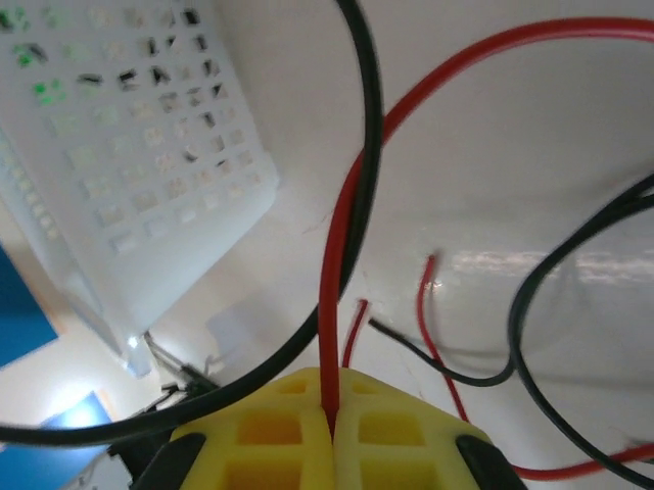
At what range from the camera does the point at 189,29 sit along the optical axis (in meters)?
0.169

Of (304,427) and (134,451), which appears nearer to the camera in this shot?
(304,427)

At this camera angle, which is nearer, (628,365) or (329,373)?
(329,373)

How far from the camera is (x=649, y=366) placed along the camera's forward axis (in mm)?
118

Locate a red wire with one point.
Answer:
(330, 264)

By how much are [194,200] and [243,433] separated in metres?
0.113

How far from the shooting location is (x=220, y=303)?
38.1 centimetres

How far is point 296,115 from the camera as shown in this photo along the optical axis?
18.1cm

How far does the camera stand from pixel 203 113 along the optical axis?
17.1 cm

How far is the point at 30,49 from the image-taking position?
0.117 metres

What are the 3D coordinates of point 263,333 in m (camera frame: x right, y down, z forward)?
(-0.052, 0.074, 0.335)

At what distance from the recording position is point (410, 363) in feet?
0.669

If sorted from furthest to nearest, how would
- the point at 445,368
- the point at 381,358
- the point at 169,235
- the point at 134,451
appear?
the point at 134,451 → the point at 381,358 → the point at 445,368 → the point at 169,235

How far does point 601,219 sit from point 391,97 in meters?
0.076

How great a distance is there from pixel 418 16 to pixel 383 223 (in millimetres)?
79

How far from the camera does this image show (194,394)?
22.97 inches

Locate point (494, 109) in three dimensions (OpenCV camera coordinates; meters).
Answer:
(0.050, -0.040, 0.118)
